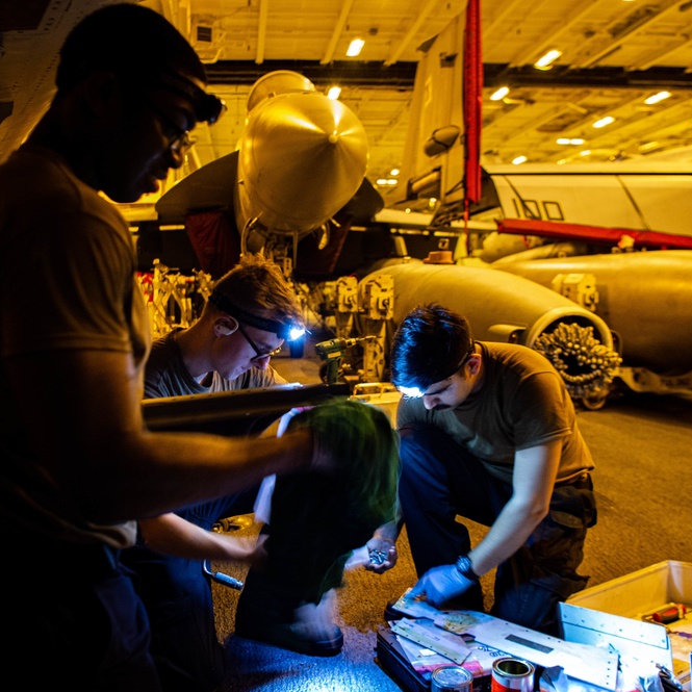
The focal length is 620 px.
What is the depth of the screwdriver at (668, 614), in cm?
225.0
